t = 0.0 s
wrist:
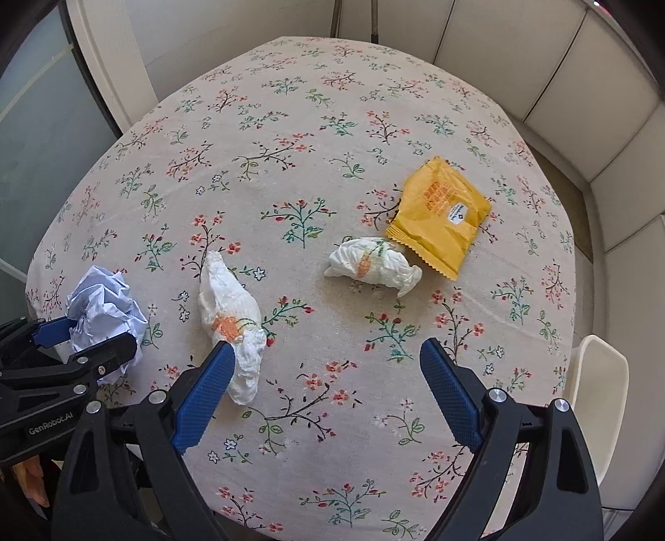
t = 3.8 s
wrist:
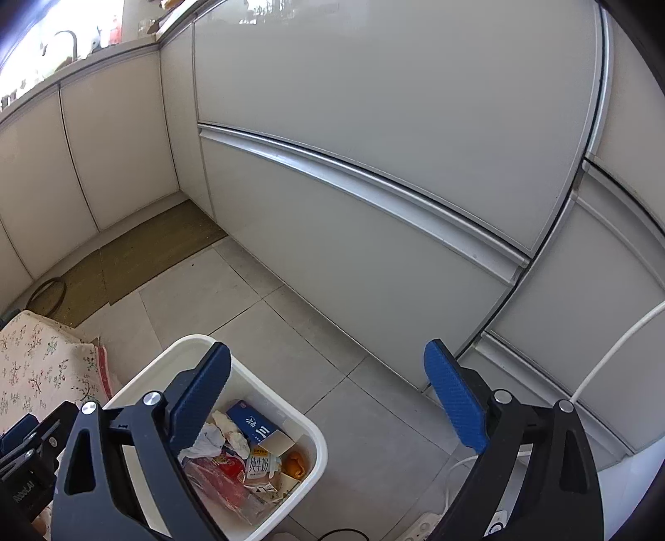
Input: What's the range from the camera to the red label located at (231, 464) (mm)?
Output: 326 millimeters.
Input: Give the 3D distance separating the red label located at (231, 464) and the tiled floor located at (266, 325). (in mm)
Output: 344 millimeters.
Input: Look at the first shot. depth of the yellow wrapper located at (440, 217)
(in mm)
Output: 187 millimeters.
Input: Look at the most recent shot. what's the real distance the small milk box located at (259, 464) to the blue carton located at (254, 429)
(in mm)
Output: 71 millimeters.
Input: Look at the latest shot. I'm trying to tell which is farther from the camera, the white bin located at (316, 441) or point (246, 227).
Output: Point (246, 227).
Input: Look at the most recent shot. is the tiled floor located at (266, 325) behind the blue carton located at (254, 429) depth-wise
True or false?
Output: True.
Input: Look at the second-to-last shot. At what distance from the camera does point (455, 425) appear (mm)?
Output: 70 millimeters.
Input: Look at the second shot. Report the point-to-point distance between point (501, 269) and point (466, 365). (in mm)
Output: 159 millimeters.
